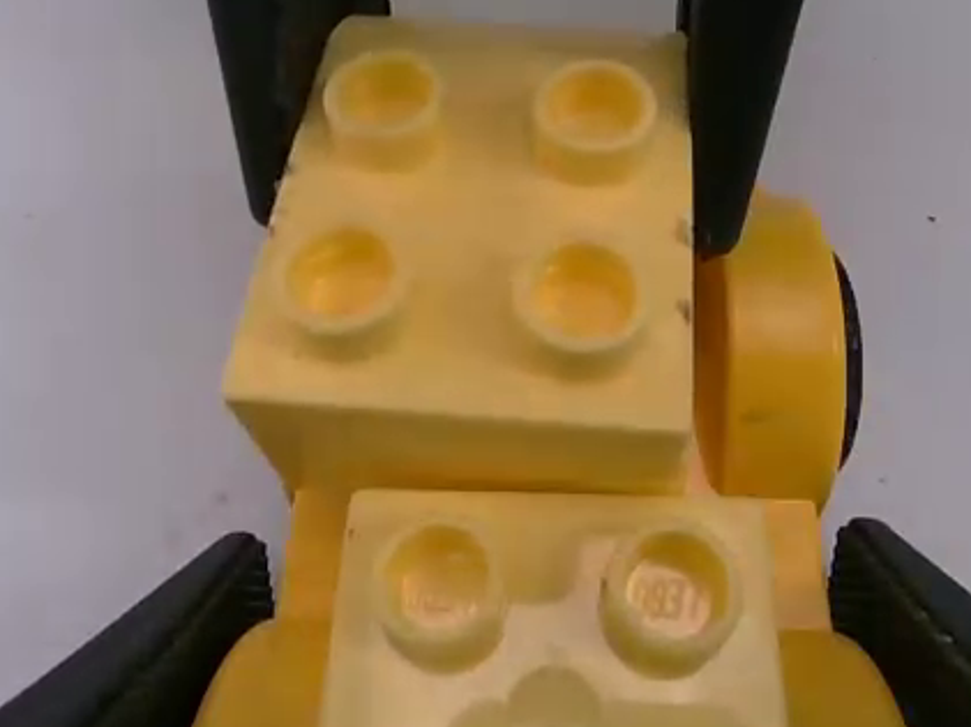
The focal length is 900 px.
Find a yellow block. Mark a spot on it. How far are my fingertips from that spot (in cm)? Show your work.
Where the fingertips would meet: pixel (550, 580), depth ≈ 9.5 cm
Yellow block: pixel (561, 617), depth ≈ 6.4 cm
Forward = object depth − fingertip depth = 6.4 − 9.5 = -3.1 cm
Right of the fingertips ≈ 0.1 cm
Down from the fingertips ≈ -0.8 cm
Distance = √(forward² + right² + down²) = √((-3.1)² + 0.1² + (-0.8)²) = 3.2 cm
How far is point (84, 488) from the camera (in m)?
0.110
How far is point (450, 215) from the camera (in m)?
0.070
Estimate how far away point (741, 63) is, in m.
0.071
